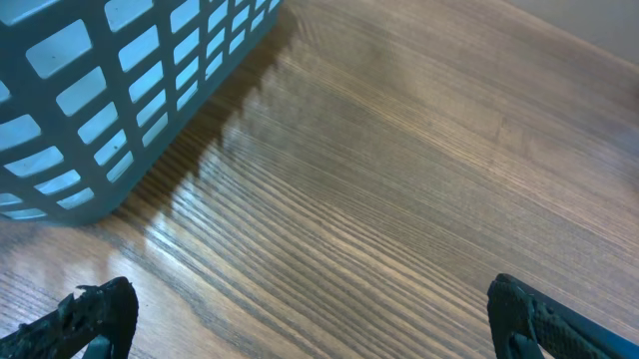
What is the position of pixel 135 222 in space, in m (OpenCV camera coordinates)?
(-0.135, 0.031, 0.234)

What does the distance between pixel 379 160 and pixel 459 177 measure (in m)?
0.084

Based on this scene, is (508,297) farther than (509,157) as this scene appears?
No

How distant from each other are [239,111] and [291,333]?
19.7 centimetres

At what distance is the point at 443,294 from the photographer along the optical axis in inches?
10.07

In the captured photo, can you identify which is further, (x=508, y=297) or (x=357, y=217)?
(x=357, y=217)

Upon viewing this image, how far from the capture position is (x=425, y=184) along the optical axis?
0.307 metres

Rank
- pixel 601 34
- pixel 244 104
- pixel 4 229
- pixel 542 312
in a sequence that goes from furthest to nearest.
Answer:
pixel 601 34
pixel 244 104
pixel 4 229
pixel 542 312

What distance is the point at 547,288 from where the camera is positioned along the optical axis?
0.914ft

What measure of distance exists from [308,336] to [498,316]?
160mm

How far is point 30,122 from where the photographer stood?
0.130m

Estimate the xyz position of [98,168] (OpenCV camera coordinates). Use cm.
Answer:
(-12.4, -0.7, 17.9)

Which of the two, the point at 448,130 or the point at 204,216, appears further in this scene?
the point at 448,130

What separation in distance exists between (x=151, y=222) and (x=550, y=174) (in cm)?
39.4

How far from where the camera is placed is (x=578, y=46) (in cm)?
51.0

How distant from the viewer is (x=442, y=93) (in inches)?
14.95

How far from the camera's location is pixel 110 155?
188mm

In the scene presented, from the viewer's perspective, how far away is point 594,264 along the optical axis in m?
0.302

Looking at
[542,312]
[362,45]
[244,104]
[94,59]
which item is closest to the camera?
[542,312]

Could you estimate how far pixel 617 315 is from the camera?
0.916 ft

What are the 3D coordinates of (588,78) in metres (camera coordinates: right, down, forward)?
(0.390, -0.149, 0.468)

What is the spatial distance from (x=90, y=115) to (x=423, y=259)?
0.245 metres

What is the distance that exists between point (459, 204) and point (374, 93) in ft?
0.484
